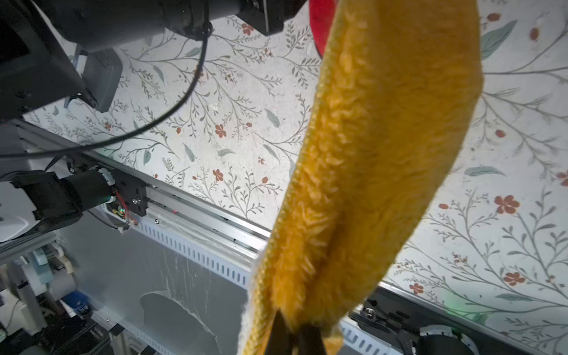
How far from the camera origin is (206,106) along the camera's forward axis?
1.109 feet

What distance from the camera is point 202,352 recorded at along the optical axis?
561mm

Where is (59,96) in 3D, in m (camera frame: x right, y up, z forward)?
(-0.138, 0.047, 0.159)

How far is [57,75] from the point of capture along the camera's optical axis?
14.7 cm

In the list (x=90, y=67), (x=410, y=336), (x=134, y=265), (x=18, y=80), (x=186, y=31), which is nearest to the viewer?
(x=18, y=80)

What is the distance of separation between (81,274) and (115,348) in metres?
0.222

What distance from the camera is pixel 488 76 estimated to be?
196 millimetres

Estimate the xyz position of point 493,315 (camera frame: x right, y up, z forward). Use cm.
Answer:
(23.3, -14.3, 25.0)

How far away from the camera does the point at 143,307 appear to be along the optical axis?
2.041ft

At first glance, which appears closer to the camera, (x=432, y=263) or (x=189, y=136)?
(x=432, y=263)

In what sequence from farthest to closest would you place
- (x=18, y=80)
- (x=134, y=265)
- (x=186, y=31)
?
(x=134, y=265)
(x=186, y=31)
(x=18, y=80)

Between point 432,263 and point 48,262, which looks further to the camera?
point 48,262

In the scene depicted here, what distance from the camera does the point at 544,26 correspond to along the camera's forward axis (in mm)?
173

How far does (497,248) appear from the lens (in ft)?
0.752

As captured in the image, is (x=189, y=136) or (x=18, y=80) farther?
(x=189, y=136)

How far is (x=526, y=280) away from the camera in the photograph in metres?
0.226

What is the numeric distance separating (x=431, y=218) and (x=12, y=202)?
530mm

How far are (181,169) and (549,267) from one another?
466 mm

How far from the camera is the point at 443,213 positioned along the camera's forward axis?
0.242 metres

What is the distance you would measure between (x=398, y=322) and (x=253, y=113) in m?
0.306

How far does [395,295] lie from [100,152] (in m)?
0.556

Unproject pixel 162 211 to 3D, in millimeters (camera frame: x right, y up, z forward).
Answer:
(-222, -60, 460)

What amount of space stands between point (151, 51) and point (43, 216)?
0.276 m
